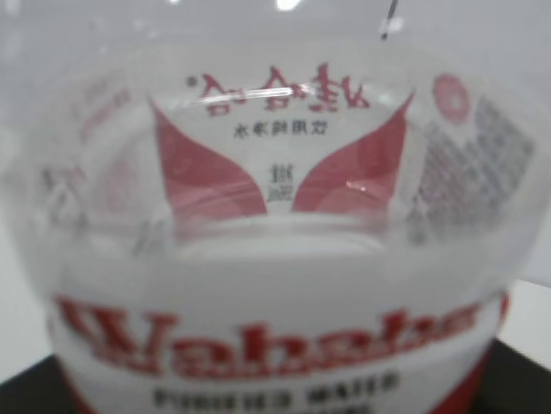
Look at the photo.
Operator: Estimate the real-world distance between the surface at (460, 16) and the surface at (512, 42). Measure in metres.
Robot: 0.039 metres
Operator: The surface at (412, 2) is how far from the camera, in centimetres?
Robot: 30.6 centimetres
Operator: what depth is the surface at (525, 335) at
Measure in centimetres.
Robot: 33.3 centimetres
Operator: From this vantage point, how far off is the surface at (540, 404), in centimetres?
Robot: 6.2 centimetres
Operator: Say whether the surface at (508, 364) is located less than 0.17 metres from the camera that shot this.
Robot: yes
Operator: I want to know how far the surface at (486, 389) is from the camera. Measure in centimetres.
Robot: 6.7 centimetres
